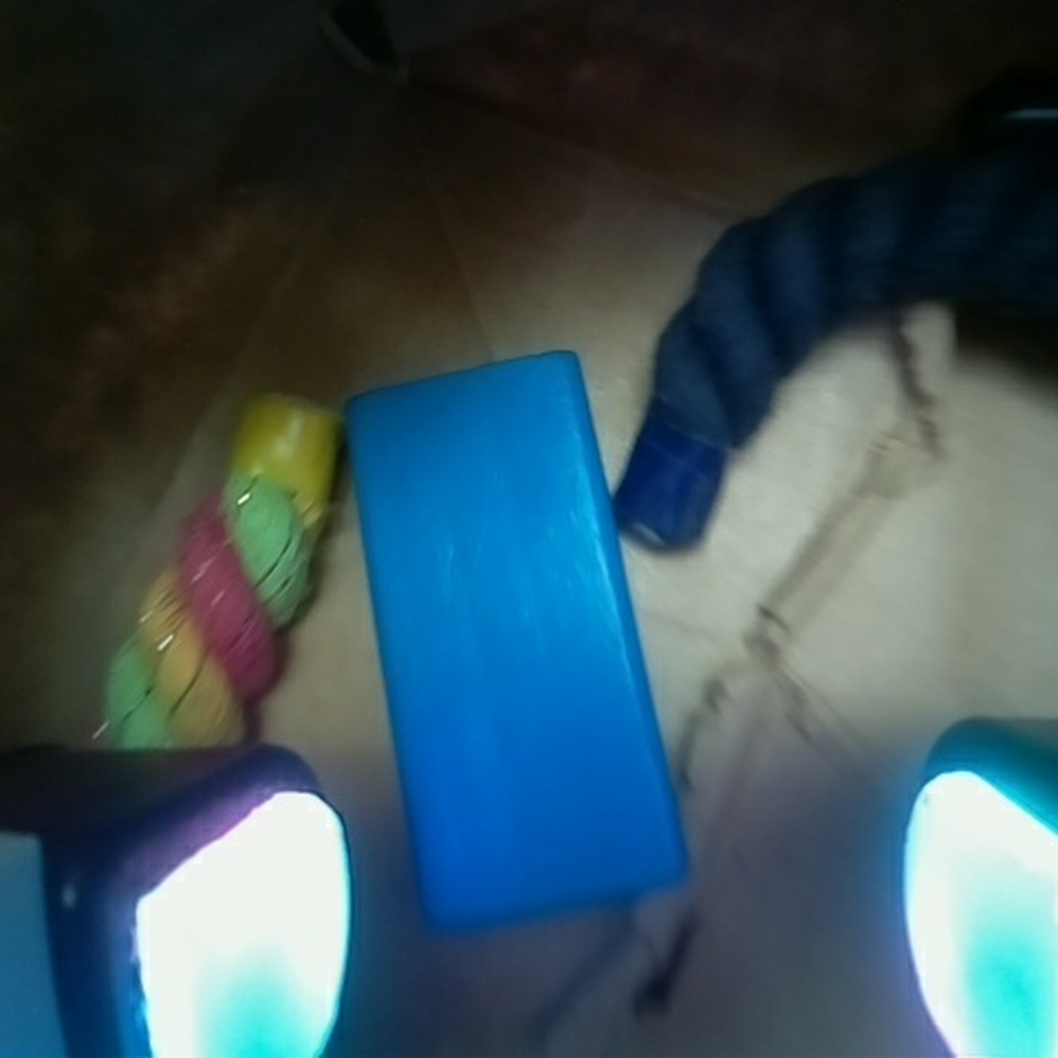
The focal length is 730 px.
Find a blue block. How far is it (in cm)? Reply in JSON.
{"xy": [534, 776], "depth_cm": 8.8}
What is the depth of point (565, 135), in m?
0.114
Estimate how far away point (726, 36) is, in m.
0.101
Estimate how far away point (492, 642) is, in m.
0.090
